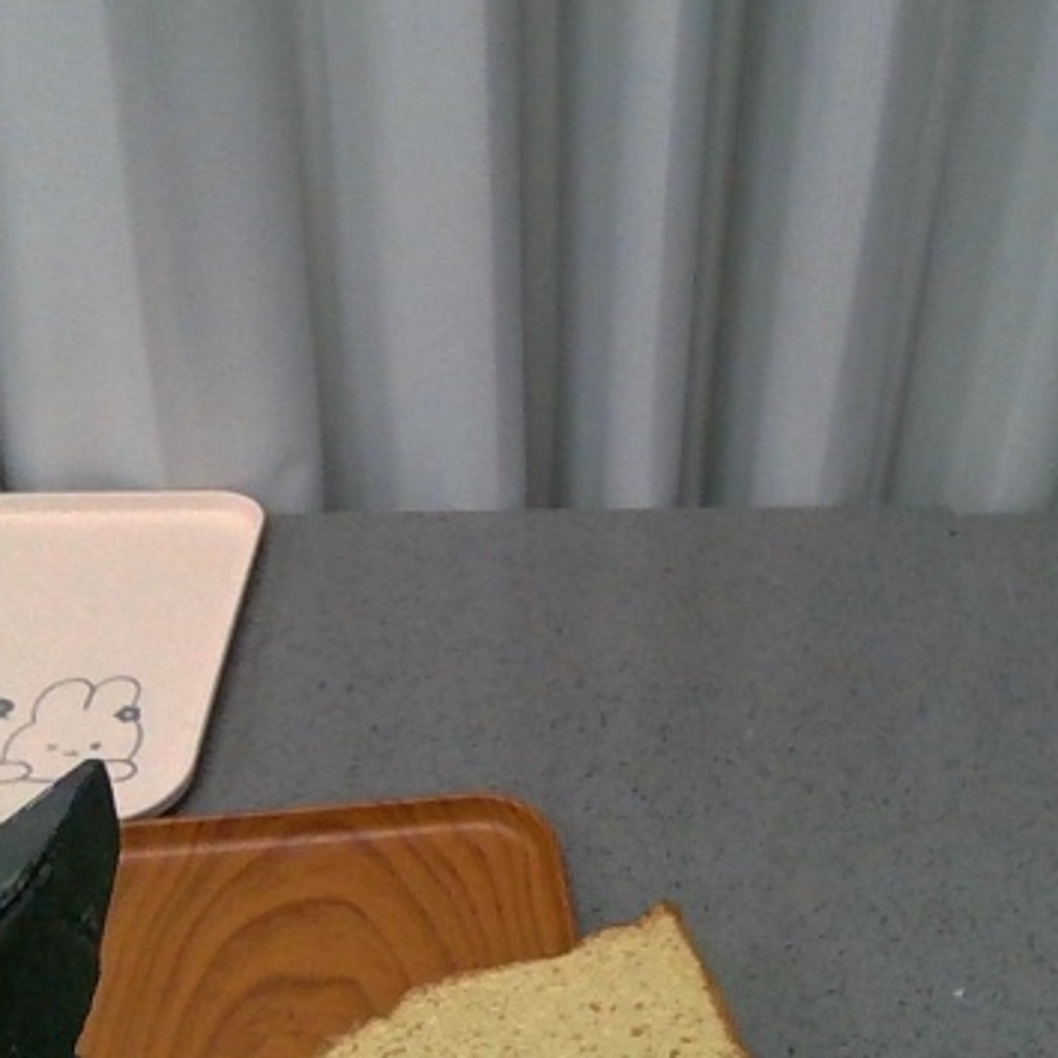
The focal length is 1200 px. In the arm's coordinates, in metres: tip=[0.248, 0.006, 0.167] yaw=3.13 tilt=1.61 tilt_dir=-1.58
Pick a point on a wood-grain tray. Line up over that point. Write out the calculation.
Wood-grain tray: pixel (261, 933)
Where the gripper would land: below the image
Error right in the image ≈ -0.102 m
Error up in the image ≈ 0.242 m
Image right, in the arm's axes = (cos(yaw), sin(yaw)) = (cos(3.13), sin(3.13)) = (-1.000, 0.012)
Image up, in the arm's axes = (-sin(yaw), cos(yaw)) = (-0.012, -1.000)
Move = error right · image right + error up · image up = -0.102 · (-1.000, 0.012) + 0.242 · (-0.012, -1.000) = (0.099, -0.243) m
Target = tip + move = (0.248, 0.006) + (0.099, -0.243) = (0.347, -0.237) m
Distance to move = √(0.099² + (-0.243)²) = 0.262 m
Lined up already (within 0.02 m)? 0.262 ≥ 0.02, so no
